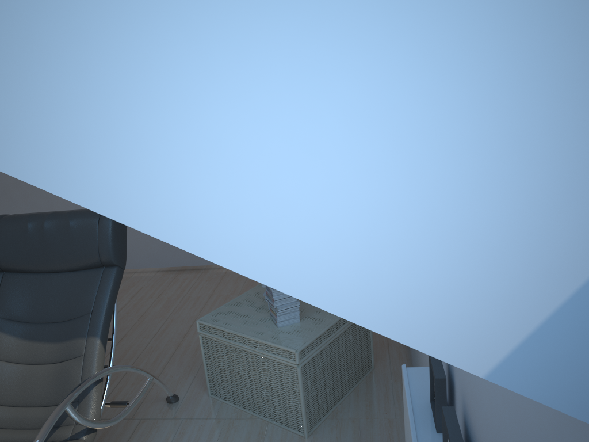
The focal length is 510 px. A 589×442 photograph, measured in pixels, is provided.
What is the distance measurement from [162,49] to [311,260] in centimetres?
19

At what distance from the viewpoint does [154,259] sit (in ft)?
17.1

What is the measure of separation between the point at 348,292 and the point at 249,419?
2.66 meters

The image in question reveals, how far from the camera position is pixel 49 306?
254 cm

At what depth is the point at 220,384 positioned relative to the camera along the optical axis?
2997 mm

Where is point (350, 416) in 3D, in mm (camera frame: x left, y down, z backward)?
(-302, 1065, -2773)

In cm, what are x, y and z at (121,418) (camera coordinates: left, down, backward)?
(82, 94, -243)

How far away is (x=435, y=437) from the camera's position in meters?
1.45

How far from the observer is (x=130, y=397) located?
3147 mm

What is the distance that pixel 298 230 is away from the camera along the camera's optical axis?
397 millimetres

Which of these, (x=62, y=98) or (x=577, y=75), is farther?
(x=62, y=98)

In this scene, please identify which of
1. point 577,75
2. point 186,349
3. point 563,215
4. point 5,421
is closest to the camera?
point 577,75

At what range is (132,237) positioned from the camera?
203 inches

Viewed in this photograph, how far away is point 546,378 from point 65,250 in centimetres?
255

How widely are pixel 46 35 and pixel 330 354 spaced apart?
257cm

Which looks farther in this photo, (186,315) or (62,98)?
(186,315)

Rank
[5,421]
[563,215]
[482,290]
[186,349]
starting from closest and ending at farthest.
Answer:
1. [563,215]
2. [482,290]
3. [5,421]
4. [186,349]

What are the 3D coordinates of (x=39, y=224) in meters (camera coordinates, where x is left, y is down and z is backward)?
(1.29, 0.02, -2.58)

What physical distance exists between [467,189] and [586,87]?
101mm

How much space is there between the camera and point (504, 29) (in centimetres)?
34

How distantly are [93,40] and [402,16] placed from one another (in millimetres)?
222

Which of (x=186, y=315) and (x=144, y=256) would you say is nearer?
(x=186, y=315)

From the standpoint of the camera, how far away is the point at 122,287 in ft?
16.1
